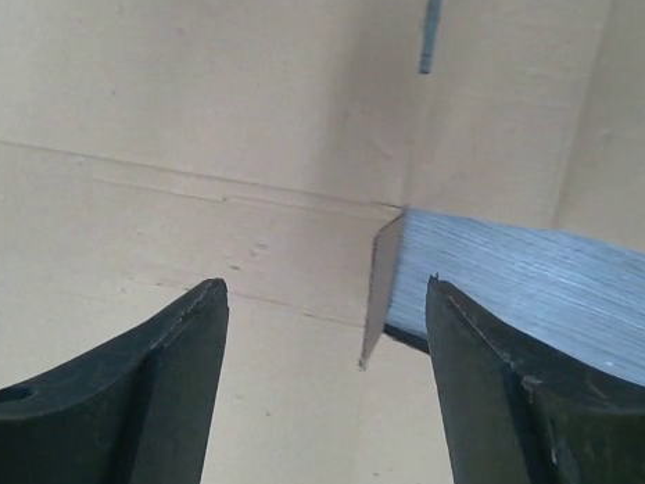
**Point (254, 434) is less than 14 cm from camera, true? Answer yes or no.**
No

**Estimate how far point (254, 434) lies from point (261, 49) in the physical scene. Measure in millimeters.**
208 mm

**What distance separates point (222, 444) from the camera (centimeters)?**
31.8 cm

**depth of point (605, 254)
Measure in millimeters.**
238 mm

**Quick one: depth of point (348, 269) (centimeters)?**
26.5 cm

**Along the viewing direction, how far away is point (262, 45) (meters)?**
0.238 m

